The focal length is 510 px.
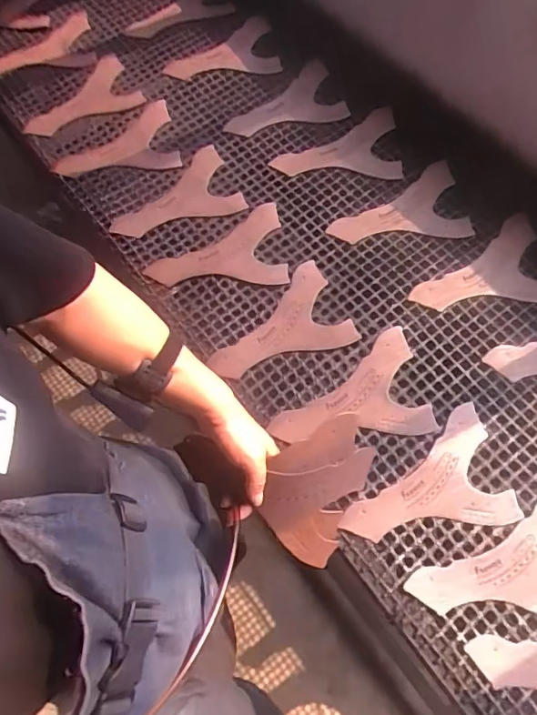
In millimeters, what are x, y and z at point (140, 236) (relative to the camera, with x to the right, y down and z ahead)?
(-210, -198, 836)

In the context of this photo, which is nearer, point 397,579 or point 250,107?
point 397,579

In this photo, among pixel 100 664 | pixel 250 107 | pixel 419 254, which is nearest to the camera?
pixel 100 664

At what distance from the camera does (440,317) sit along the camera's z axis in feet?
2.436

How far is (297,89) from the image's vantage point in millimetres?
940

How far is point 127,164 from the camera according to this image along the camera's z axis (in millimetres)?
898

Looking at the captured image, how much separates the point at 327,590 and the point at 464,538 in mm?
701

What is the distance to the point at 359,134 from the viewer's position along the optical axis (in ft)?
2.925

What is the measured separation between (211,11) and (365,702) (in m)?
1.534

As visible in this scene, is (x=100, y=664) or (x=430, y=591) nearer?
(x=100, y=664)

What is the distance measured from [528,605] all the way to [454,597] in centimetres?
8.4

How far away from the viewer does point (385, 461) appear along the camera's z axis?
2.221 ft

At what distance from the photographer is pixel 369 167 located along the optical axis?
86.7 cm

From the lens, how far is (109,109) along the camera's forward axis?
3.087 ft

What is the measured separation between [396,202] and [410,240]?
0.262ft

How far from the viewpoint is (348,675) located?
118.2 cm

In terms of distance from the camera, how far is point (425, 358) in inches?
28.33

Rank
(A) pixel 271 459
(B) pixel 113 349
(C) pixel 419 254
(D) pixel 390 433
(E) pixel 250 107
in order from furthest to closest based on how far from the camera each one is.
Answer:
(E) pixel 250 107 > (C) pixel 419 254 > (D) pixel 390 433 > (A) pixel 271 459 > (B) pixel 113 349

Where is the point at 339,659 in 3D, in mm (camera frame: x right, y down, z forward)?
(165, 707, 1196)

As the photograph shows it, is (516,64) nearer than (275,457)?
No

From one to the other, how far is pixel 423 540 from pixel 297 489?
0.619ft

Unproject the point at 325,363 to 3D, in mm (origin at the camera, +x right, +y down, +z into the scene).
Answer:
(81, 8, 727)

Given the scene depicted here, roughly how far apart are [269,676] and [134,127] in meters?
1.231
